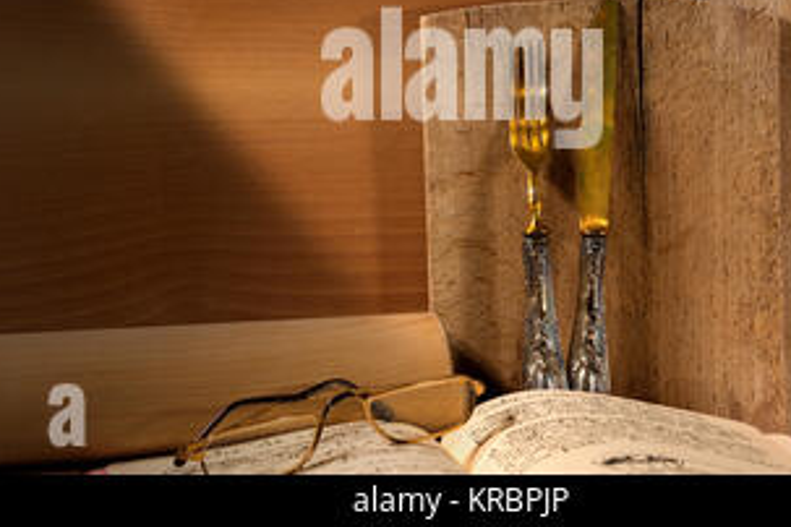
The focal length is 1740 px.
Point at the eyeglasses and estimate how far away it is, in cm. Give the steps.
Location: (335, 408)
Edge pixels: (178, 450), (481, 395)
Apparent size = √((481 − 178)² + (450 − 395)²) = 308 px
Actual size ≈ 15.6 cm
Distance = focal length × actual size / apparent size = 1740 × 15.6 / 308 = 88.1 cm
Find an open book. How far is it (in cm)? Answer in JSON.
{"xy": [528, 444], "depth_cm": 81.4}
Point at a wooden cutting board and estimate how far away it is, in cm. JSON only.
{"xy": [664, 217], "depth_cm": 94.8}
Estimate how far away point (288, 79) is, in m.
0.97
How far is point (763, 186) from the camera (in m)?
0.94
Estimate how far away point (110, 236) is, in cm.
95.5
